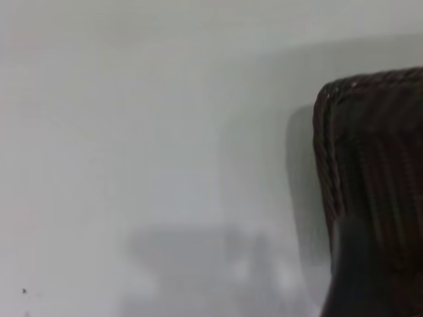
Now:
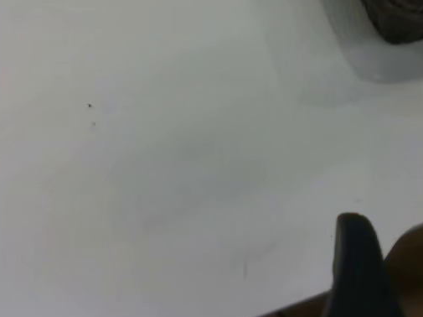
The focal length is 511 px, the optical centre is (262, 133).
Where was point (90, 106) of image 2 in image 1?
[25, 291]
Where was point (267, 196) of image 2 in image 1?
out of view
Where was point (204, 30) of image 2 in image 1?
[163, 213]
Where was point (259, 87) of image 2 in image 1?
[209, 299]
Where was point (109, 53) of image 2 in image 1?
[53, 225]
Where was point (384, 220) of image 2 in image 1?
out of view
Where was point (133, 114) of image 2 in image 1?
[69, 310]
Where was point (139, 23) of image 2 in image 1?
[93, 191]
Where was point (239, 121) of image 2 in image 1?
out of view
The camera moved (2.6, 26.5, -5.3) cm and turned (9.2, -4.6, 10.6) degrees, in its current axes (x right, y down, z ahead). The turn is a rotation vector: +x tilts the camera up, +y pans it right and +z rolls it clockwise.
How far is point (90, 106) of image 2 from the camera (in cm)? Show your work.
In image 1: (25, 291)
Lens distortion: small
Without the rotation = (25, 291) rotated by (-9.2, 4.6, -10.6) degrees = (100, 419)
Shift in y = 419 - 106 = 313 px
Pixels from centre = 419 - 133 = 286 px
Depth = (focal length * move down - pixels from centre * move ahead) / shift = (511 * 26.5 - 286 * (-5.3)) / 313 = (13541.5 - (-1515.8)) / 313 = 15057.3 / 313 = 48.1 cm
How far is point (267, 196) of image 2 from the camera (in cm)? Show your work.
In image 1: out of view, so can't triangulate
Estimated depth: about 43.7 cm
